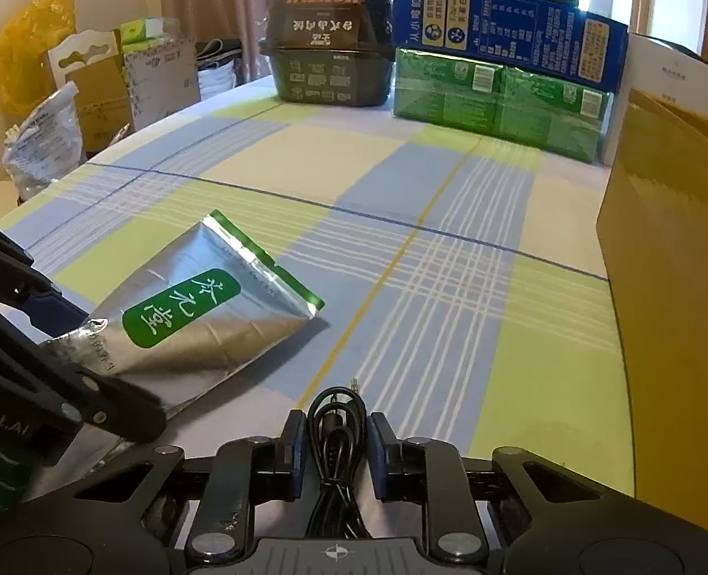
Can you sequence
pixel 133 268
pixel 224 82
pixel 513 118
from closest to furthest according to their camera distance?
pixel 133 268
pixel 513 118
pixel 224 82

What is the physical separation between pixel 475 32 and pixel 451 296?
0.363 meters

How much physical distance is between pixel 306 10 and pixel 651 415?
0.570 meters

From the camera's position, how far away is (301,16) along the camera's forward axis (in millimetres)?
480

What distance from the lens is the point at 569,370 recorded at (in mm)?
201

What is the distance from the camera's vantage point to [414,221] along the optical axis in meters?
0.314

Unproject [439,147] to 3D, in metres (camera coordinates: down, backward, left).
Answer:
(-0.155, -0.440, -0.094)

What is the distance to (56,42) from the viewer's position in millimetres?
1018

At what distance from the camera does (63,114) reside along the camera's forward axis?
2.939 ft

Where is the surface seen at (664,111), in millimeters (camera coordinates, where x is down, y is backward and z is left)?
(-105, -177, -178)

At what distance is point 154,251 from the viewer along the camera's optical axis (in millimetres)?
279

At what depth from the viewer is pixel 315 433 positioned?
0.449ft

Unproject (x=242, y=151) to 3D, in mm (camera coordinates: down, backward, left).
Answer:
(-148, -427, 117)

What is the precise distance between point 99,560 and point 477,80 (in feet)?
1.732

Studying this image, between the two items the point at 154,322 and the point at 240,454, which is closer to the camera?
the point at 240,454

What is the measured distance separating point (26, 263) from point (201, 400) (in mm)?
112

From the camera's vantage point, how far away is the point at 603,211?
303mm

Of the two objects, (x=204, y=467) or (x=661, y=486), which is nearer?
(x=204, y=467)

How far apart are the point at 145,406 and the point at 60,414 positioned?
57 mm

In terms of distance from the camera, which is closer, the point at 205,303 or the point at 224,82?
the point at 205,303

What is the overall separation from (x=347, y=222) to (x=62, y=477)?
0.814 feet

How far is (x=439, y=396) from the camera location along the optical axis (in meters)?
0.188

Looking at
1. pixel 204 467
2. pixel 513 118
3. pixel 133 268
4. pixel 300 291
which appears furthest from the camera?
pixel 513 118
